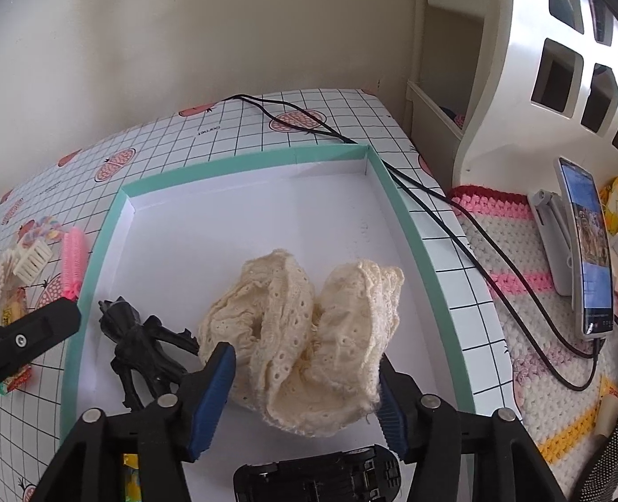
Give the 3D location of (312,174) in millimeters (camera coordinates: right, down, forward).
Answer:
(3, -67, 235)

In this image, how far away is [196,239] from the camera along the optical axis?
20.1 centimetres

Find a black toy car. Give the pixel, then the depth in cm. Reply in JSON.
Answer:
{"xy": [318, 487], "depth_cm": 8.4}

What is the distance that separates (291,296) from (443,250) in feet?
0.440

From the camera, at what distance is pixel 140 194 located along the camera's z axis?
21.9cm

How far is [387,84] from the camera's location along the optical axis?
42.0 cm

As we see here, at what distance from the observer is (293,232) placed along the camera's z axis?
20.0cm

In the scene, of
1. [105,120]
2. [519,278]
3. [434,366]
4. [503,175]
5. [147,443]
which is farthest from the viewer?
[105,120]

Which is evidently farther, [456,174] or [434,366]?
[456,174]

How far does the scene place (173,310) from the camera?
0.166m

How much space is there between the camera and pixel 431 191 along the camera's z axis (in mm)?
227

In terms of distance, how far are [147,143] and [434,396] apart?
42.0cm

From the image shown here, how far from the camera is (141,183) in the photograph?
21.2 centimetres

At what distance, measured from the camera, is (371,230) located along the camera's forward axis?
7.85 inches

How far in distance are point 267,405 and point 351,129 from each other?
0.964 feet

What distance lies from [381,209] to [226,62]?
38.4cm

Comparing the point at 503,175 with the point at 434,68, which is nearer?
the point at 503,175

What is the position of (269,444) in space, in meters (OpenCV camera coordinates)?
(-0.020, 0.101, 0.116)

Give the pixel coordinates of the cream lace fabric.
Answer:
[314,331]

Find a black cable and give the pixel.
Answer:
[444,225]

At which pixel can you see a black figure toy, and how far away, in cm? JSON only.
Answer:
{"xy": [140, 349], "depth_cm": 12.4}

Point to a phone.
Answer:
(589, 247)
